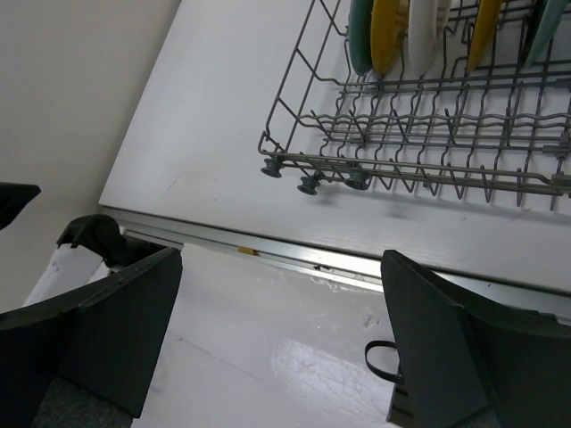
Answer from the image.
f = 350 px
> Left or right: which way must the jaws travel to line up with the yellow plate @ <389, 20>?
right
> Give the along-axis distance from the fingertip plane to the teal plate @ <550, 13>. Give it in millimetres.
~274 millimetres
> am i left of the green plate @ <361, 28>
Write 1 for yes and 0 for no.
1
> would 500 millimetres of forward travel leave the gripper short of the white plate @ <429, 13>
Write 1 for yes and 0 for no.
0
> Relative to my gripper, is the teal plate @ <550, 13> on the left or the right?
right
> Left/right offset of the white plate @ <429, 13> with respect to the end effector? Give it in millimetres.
right: 154 millimetres
